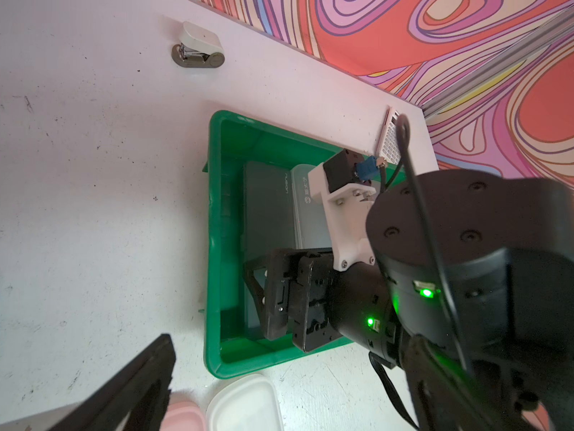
[request] need distance the spot at pixel x=166, y=321 to the spot at pixel x=76, y=364
Answer in cm.
[reply] 7.0 centimetres.
[request] Compute the depth of the spot at pixel x=301, y=40 in camera coordinates. Answer in cm.
[reply] 48.3 centimetres.
[request] Give me the range from the camera to the spot at pixel x=166, y=321. Answer in cm.
[reply] 24.4 centimetres.
[request] the spot at pixel x=42, y=111 vs the spot at pixel x=30, y=367, which is further away
[reply] The spot at pixel x=42, y=111.
[request] Judging by depth only, is the spot at pixel x=393, y=74 nearer to the viewer than the spot at pixel x=330, y=307?
[reply] No.
[request] Could you estimate how far the spot at pixel x=76, y=364 is from the camera in cm?
[reply] 20.3 centimetres.
